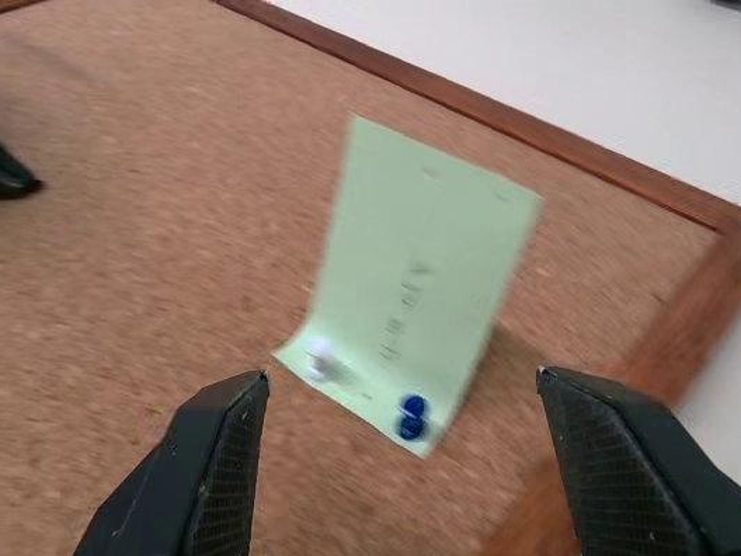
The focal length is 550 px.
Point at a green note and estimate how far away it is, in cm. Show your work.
Position in the image: (430, 232)
Edge pixels: (348, 408), (449, 157)
Size in pixels = sqrt((449 - 348)^2 + (408 - 157)^2) = 271 px
Real size ≈ 6.9 cm
Distance = focal length * real size / size in pixels = 550 * 6.9 / 271 = 14.0 cm
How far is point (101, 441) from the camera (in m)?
0.141
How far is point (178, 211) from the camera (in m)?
0.199
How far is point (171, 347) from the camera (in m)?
0.160
